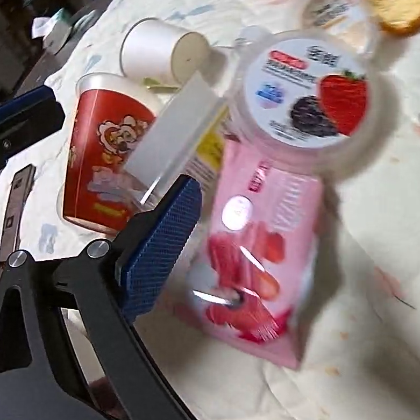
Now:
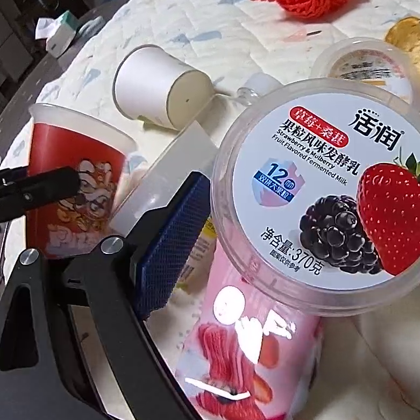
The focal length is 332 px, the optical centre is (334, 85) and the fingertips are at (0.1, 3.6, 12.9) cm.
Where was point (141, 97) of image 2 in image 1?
[147, 61]
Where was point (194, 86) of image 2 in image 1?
[193, 47]
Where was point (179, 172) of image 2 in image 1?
[186, 116]
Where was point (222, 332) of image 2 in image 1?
[232, 238]
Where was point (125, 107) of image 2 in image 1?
[132, 73]
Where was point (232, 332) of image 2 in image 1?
[240, 236]
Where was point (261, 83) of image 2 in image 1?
[254, 33]
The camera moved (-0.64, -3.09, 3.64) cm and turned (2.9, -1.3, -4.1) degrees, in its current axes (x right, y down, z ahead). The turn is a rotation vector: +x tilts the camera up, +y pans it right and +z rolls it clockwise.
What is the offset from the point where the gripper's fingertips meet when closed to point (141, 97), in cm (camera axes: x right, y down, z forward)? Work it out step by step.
Same point in image 1: (147, 61)
Lens distortion: too large to triangulate
Depth ≈ 24.4 cm
Right of the camera ≈ -16.1 cm
Down from the camera ≈ 1.0 cm
From the fingertips = (right, down, depth) - fingertips = (-16.1, 1.0, 24.4) - (0.1, 3.6, 12.9) = (-16.2, -2.6, 11.5) cm
Is that point where the fingertips would close? no
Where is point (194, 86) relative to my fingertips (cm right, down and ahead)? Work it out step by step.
Same point in image 1: (193, 47)
Lens distortion: too large to triangulate
Depth ≈ 25.2 cm
Right of the camera ≈ -11.3 cm
Down from the camera ≈ 0.1 cm
From the fingertips = (right, down, depth) - fingertips = (-11.3, 0.1, 25.2) - (0.1, 3.6, 12.9) = (-11.4, -3.5, 12.3) cm
Is that point where the fingertips would close? no
